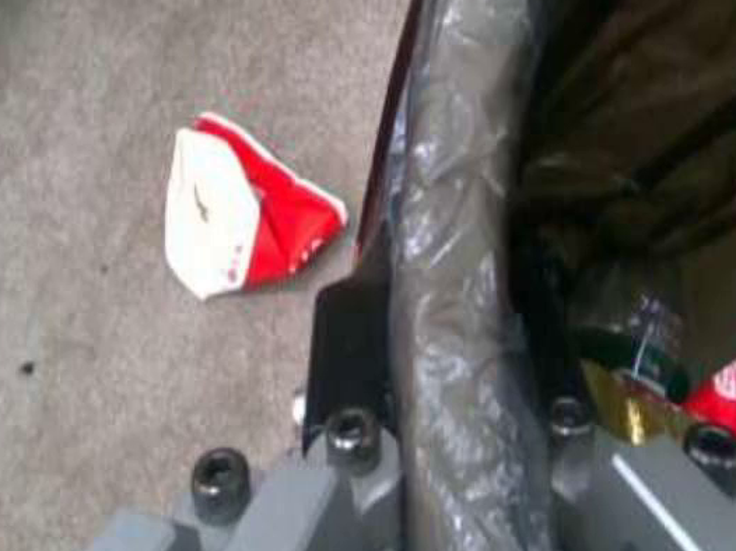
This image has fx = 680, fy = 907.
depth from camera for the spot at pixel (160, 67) approx. 658 millimetres
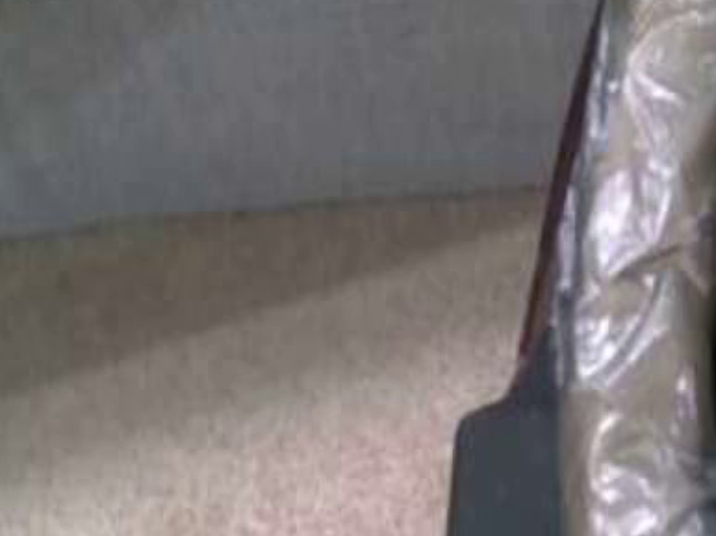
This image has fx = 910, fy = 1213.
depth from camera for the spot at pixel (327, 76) approx. 498 millimetres
